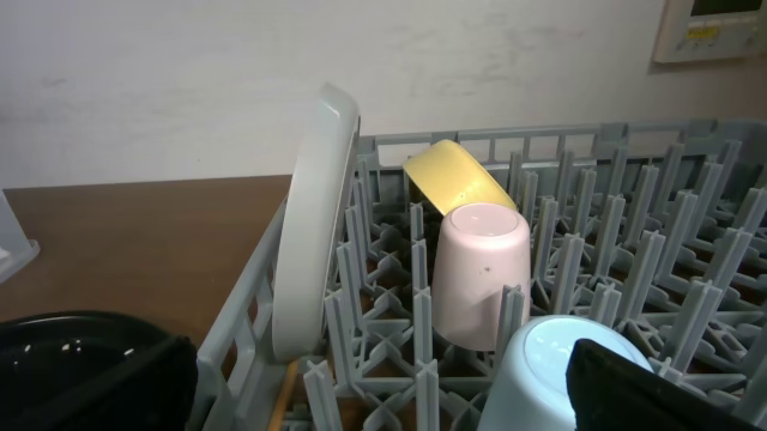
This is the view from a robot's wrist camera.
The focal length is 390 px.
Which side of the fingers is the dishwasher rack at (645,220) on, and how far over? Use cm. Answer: right 27.8cm
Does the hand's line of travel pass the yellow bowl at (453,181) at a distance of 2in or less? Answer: no
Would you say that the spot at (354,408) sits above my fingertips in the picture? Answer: no
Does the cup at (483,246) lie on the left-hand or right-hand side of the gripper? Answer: right
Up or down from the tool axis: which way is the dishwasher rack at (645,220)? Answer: down
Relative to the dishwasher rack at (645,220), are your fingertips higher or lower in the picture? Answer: lower
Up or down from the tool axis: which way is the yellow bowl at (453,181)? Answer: down
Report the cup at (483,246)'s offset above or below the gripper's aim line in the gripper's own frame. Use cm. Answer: down 4.9cm
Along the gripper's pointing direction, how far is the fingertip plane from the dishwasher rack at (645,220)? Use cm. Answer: 29.8cm
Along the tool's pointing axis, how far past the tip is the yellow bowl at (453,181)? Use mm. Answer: 219mm
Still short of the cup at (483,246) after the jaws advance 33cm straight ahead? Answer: no
